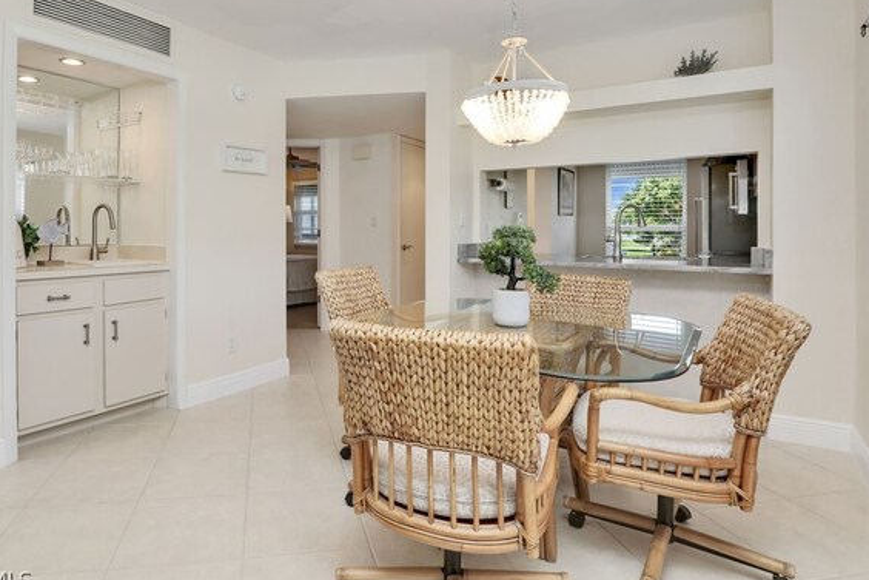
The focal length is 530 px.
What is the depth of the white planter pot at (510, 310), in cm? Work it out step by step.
Opposite edges: (510, 289), (510, 328)
True span ≈ 15.6 cm
Apparent span = 328 - 289 = 39 px
Distance from the camera = focal length * true span / apparent span = 530 * 15.6 / 39 = 212.0 cm
